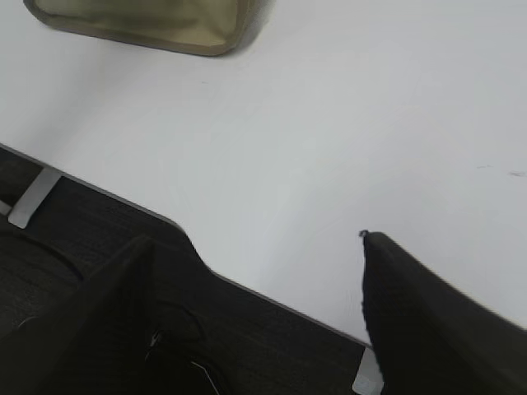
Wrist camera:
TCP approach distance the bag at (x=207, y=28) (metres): 0.316
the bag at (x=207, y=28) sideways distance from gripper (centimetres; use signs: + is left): 4.5
